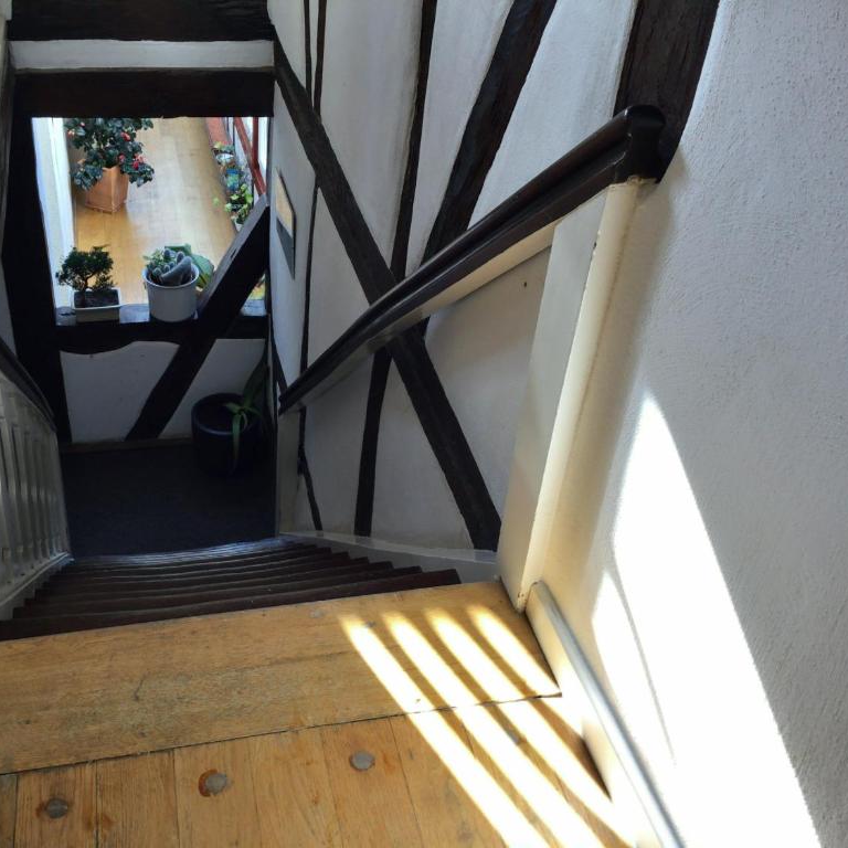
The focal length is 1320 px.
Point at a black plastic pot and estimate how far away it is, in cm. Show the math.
Location: (222, 436)
Edges: (202, 398), (242, 472)
Span in pixels = √((242 − 202)² + (472 − 398)²) = 84 px
Actual span ≈ 30.6 cm
Distance = focal length × actual span / span in pixels = 1320 × 30.6 / 84 = 480.9 cm
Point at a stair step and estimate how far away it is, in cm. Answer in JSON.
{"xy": [215, 606], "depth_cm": 223.6}
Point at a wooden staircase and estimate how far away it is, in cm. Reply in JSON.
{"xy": [202, 586], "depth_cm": 277.2}
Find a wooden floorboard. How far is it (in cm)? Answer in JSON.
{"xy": [240, 674], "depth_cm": 198.2}
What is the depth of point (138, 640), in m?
2.024
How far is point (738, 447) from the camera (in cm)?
153.2
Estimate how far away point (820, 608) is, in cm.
144.0
